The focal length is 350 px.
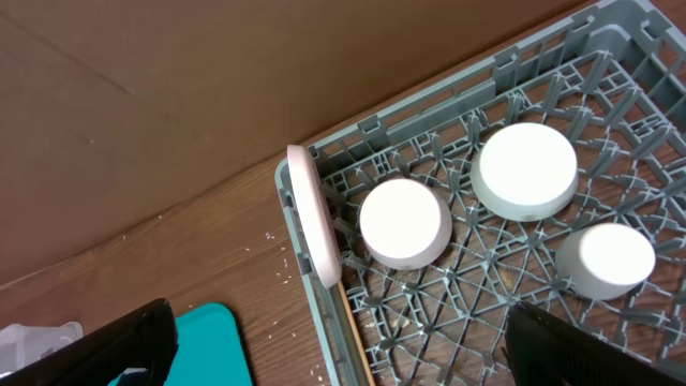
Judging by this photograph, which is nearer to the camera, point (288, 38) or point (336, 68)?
point (288, 38)

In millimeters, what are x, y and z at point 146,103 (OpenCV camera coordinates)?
(-238, -108, 425)

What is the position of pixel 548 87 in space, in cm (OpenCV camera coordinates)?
(27.7, -13.8, 45.7)

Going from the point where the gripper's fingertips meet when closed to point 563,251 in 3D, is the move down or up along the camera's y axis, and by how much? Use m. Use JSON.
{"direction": "down", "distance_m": 0.030}

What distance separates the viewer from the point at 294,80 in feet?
1.54

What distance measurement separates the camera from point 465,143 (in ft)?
1.62

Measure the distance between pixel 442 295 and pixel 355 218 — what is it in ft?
0.53

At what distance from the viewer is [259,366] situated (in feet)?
1.71

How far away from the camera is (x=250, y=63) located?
421 millimetres

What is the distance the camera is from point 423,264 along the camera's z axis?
0.42 m

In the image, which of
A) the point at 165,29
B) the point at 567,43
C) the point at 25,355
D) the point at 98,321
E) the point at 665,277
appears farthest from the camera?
the point at 98,321

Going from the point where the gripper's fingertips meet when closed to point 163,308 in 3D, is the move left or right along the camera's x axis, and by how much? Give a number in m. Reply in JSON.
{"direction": "left", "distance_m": 0.046}

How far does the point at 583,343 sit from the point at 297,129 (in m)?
0.54

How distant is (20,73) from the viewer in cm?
34.3

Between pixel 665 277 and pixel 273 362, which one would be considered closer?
pixel 665 277

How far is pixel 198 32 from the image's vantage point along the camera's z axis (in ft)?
1.19

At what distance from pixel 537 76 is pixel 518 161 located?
169 mm

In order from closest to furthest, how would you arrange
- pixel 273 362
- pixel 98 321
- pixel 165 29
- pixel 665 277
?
pixel 165 29
pixel 665 277
pixel 273 362
pixel 98 321

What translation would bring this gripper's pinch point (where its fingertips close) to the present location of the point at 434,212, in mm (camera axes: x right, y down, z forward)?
(110, -10, 308)

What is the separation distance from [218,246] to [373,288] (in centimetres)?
29.2

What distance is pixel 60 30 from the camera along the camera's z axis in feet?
1.04

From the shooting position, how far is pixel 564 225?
0.42 metres

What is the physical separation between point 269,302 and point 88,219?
0.38m

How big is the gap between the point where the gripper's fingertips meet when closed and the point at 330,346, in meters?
0.33

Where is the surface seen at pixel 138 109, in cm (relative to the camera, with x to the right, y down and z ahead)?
(-25.2, -10.2, 43.2)

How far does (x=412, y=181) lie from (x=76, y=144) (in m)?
0.44
